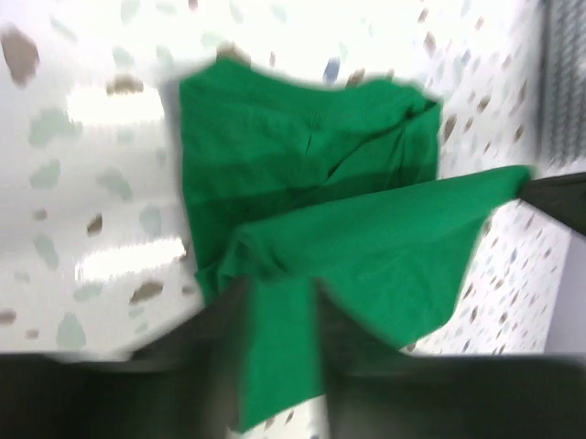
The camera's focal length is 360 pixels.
| TCP lateral offset to the green t-shirt @ (303,165) | 0.5 inches right |
| the green t-shirt @ (303,165) approach-axis distance ahead of gripper | 3.7 inches |
